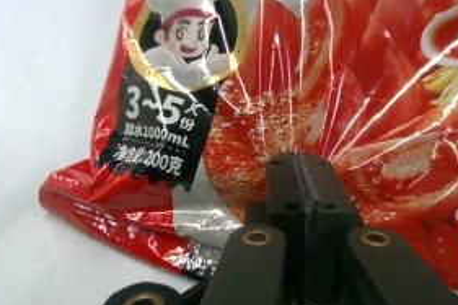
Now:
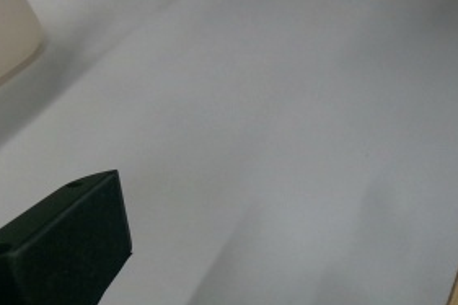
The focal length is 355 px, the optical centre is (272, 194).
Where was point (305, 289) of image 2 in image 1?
out of view
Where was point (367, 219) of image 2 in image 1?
out of view
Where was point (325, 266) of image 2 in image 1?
out of view
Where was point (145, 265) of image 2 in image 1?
out of view
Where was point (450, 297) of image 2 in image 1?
out of view
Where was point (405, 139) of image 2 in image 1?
out of view
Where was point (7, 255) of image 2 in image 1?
on the gripper
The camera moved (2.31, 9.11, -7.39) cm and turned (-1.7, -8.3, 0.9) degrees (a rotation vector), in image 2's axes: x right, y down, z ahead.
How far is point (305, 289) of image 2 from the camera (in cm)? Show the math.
Same point in image 1: out of view, so can't triangulate
Depth by eye ≈ 12.8 cm
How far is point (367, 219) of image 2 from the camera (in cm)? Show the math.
Same point in image 1: out of view, so can't triangulate
Depth by eye ≈ 14.0 cm
